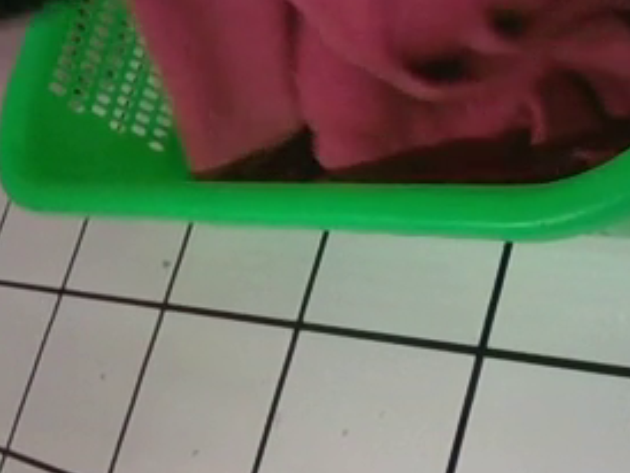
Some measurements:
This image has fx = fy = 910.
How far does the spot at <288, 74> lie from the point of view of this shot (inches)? Roughly 12.1 inches
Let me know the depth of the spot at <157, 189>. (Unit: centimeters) Roughly 36.4 centimeters
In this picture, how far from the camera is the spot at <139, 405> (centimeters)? Roughly 47.1 centimeters
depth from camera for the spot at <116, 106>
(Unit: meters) Roughly 0.494 meters
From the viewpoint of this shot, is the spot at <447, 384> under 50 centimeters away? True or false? True
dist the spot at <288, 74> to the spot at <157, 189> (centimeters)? Roughly 8.5 centimeters
